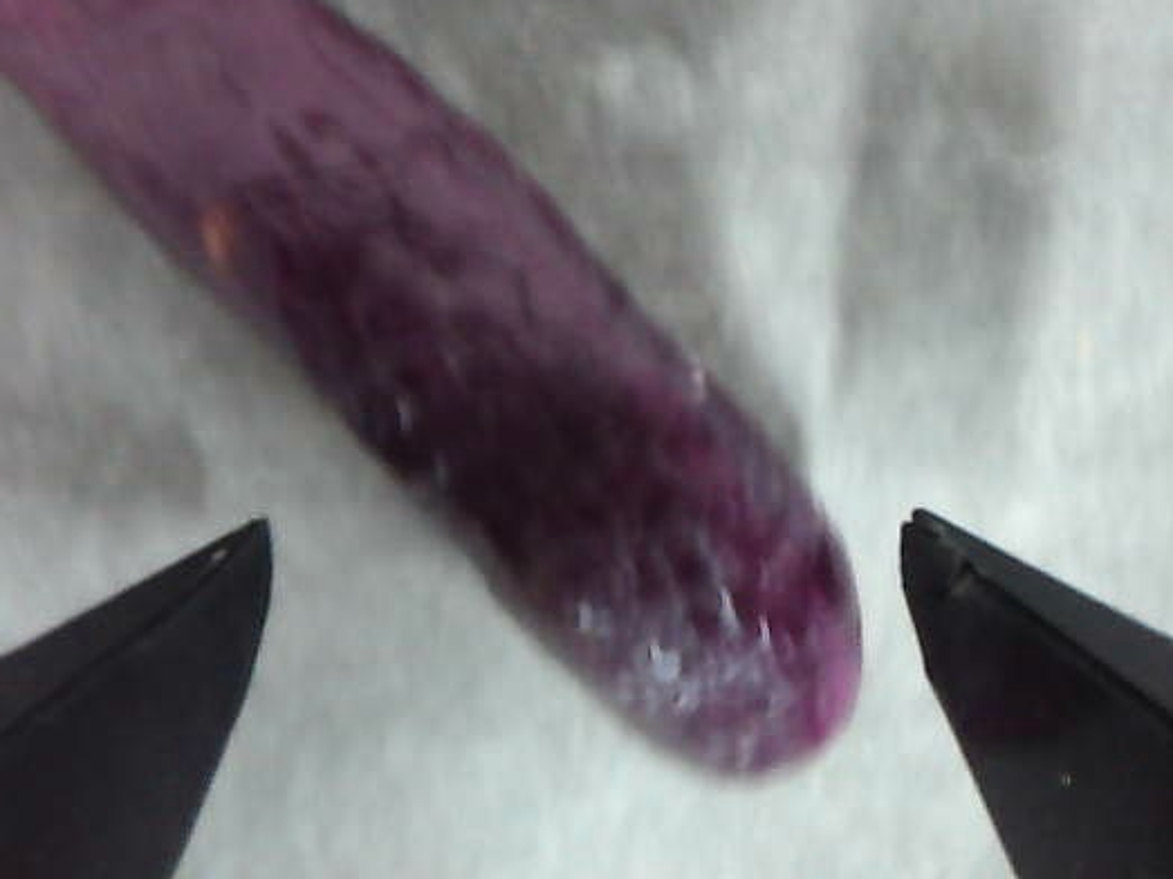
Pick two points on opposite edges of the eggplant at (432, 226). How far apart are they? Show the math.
Actual size ≈ 3.5 cm
Edges: (298, 358), (506, 156)
Size in the image = √((506 − 298)² + (358 − 156)²) = 290 px
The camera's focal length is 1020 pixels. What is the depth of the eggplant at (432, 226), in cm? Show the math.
Depth = focal length × actual size / size in the image = 1020 × 3.5 / 290 = 12.3 cm
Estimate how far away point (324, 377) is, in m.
0.12
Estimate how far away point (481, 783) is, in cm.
16.4
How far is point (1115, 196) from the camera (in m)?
0.18
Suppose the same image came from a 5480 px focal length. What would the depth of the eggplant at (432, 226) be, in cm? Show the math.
Depth = focal length × actual size / size in the image = 5480 × 3.5 / 290 = 66.1 cm
